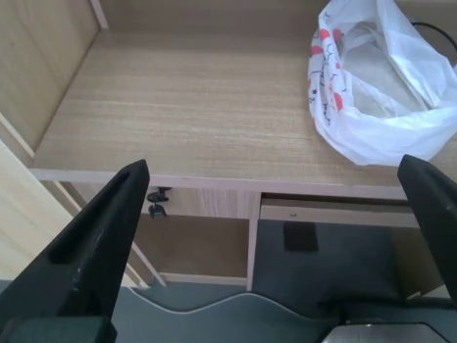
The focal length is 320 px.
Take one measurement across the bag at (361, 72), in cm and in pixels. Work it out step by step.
True size ≈ 24.3 cm
Opposite edges: (318, 25), (436, 154)
Size in pixels = sqrt((436 - 318)^2 + (154 - 25)^2) = 175 px
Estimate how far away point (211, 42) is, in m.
0.56
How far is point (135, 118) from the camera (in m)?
0.46
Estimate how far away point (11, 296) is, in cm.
7.1
